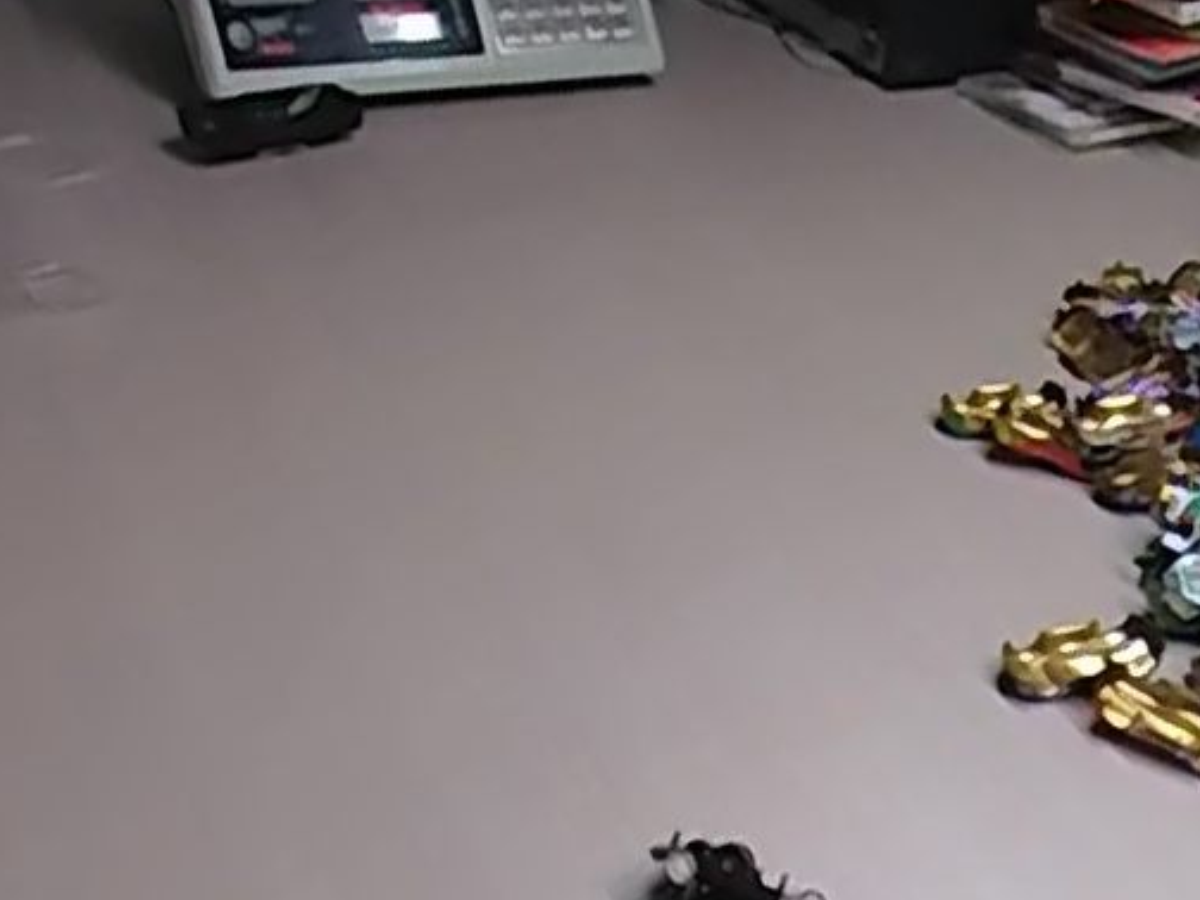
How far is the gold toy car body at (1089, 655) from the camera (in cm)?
59.0
